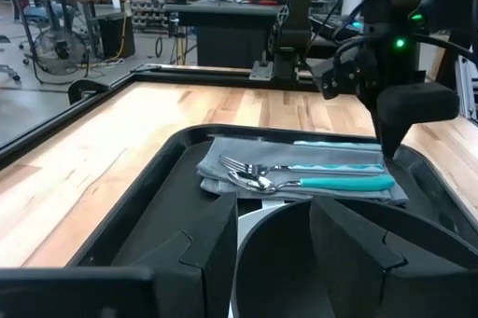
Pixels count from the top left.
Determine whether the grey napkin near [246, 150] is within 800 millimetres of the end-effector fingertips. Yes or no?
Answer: Yes.
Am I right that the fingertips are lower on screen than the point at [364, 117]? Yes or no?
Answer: Yes.
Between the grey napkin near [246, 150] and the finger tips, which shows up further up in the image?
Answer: The grey napkin near [246, 150].
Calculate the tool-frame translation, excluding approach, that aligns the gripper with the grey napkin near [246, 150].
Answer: Left by 12 millimetres; down by 86 millimetres.
